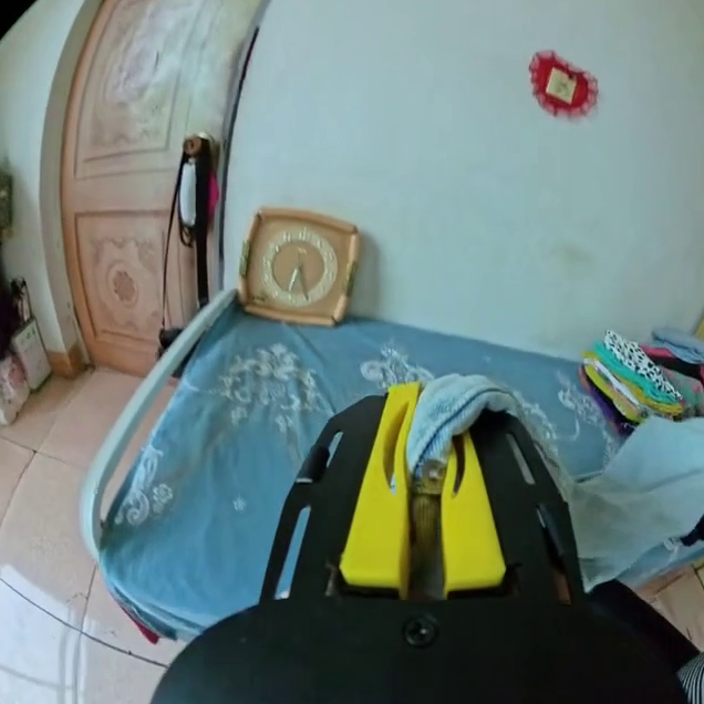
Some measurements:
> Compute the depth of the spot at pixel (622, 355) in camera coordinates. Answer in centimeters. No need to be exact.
I'd estimate 104 centimeters.
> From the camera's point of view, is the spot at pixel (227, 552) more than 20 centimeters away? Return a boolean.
True
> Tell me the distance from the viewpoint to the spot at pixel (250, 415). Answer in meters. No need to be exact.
0.86 meters or so.
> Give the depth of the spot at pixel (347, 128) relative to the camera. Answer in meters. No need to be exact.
Estimated at 1.03 meters.
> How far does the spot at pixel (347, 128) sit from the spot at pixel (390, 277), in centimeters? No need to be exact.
It's about 63 centimeters.
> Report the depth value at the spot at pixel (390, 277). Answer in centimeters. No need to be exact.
Somewhere near 133 centimeters.
